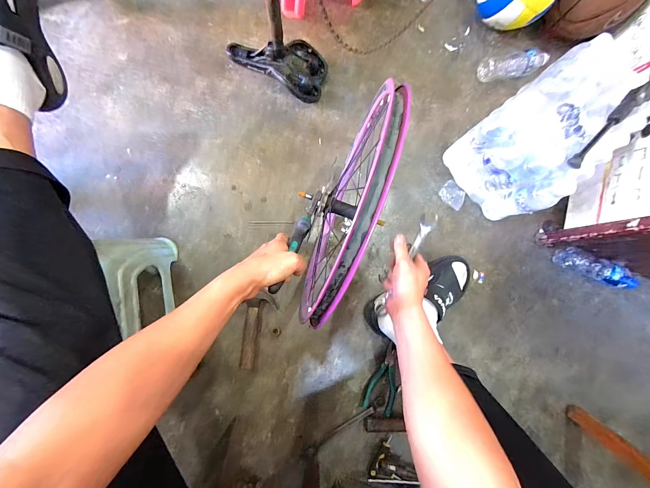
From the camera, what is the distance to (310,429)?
63.9 cm

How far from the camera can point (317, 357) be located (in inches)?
26.14

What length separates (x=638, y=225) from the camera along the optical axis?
544mm

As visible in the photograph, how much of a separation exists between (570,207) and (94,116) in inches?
49.43

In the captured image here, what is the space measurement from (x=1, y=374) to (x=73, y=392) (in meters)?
0.168

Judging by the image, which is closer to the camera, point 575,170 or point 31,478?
point 31,478

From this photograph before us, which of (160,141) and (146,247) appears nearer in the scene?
(146,247)

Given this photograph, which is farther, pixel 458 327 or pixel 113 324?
pixel 458 327

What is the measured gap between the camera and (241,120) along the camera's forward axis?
69.9 centimetres

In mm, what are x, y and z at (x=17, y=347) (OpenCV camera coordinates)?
(-346, 117, 308)

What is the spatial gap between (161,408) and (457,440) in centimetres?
29.7

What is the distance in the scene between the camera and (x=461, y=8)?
0.830 m

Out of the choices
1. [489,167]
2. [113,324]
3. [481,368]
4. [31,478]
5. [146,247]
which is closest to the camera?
[31,478]

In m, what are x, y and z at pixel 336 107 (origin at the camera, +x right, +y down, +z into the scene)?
(0.029, -0.367, 0.736)

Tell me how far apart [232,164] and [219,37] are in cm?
33.8

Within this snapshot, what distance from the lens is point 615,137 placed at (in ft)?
1.942

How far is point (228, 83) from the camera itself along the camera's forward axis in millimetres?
709

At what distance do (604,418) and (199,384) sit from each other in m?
1.074

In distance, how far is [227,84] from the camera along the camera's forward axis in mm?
707

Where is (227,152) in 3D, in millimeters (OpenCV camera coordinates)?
(-245, -228, 685)

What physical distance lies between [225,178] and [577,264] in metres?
0.957

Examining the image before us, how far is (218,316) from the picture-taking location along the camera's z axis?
0.324 metres

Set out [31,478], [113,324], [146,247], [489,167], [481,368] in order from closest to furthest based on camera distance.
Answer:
[31,478], [113,324], [146,247], [489,167], [481,368]
